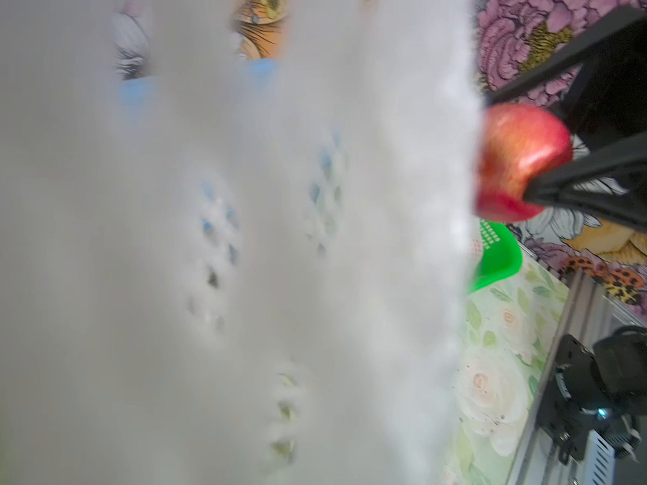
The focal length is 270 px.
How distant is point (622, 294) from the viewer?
598 millimetres

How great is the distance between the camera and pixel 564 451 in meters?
0.40

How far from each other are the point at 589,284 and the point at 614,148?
0.71m

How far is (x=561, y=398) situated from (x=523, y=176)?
503 millimetres

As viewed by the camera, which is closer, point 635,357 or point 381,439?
point 381,439

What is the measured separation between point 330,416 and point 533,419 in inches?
19.90

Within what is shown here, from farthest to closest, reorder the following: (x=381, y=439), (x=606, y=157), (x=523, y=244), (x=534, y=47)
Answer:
(x=523, y=244) > (x=534, y=47) > (x=606, y=157) > (x=381, y=439)

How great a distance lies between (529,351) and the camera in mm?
485

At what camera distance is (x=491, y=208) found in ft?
0.50

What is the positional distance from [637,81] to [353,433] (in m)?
0.23

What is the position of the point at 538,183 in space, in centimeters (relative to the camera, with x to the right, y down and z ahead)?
(10.8, -2.8, 13.1)

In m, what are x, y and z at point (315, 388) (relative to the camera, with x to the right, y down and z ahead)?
(-0.003, 0.049, 0.100)

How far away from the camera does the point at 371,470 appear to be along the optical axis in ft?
0.19

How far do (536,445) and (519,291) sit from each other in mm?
263

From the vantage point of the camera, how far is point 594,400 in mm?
406

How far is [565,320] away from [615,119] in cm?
54.7

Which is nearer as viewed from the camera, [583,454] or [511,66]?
[583,454]

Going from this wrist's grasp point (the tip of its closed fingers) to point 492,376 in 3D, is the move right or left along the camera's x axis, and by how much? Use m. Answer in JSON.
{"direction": "right", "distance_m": 0.276}

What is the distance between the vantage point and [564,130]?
0.13 m

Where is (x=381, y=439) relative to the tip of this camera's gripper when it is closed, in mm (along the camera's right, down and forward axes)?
(16, 17, 1)

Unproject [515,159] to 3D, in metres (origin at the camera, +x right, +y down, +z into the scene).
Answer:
(0.099, -0.040, 0.134)

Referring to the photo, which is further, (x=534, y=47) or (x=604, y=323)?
(x=604, y=323)

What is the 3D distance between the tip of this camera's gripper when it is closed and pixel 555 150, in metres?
0.15

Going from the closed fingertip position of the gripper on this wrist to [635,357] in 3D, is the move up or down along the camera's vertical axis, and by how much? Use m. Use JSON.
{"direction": "down", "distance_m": 0.100}

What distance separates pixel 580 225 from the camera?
59.8 cm

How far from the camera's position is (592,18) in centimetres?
44.8

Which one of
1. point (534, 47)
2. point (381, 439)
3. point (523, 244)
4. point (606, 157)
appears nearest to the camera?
point (381, 439)
